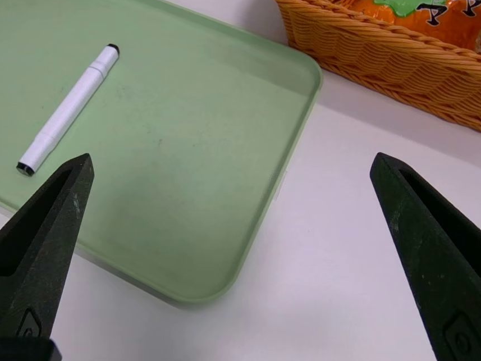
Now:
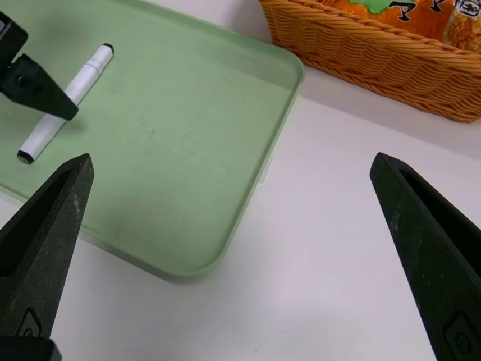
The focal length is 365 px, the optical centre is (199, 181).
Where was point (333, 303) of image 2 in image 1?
[349, 332]
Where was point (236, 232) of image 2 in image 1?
[247, 253]
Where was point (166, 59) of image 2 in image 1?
[175, 61]
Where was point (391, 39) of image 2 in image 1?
[420, 49]
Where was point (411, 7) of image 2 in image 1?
[441, 10]
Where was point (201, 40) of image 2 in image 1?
[212, 40]
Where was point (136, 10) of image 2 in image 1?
[143, 7]
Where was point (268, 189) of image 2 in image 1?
[282, 206]
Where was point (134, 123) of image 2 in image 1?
[140, 132]
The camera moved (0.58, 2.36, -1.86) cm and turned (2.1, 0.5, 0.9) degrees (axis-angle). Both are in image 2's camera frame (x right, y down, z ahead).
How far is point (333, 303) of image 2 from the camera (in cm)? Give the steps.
Same point in image 1: (349, 332)
Lens distortion: small
With the camera's turn undone = (349, 332) rotated by (-2.1, -0.5, -0.9) degrees = (350, 345)
Disparity in y = 345 - 303 = 42 px
Pixels from centre = 345 - 181 = 164 px
Depth = (focal length · move down - pixels from centre · move ahead) / disparity = (365 · 2.36 - 164 · (-1.86)) / 42 = (861.4 - (-305.04)) / 42 = 1166.44 / 42 = 27.8 cm
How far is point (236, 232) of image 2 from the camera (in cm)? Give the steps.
Same point in image 1: (247, 253)
Lens distortion: small
With the camera's turn undone = (247, 253) rotated by (-2.1, -0.5, -0.9) degrees = (245, 266)
Disparity in y = 266 - 232 = 34 px
Pixels from centre = 266 - 181 = 85 px
Depth = (focal length · move down - pixels from centre · move ahead) / disparity = (365 · 2.36 - 85 · (-1.86)) / 34 = (861.4 - (-158.1)) / 34 = 1019.5 / 34 = 30.0 cm
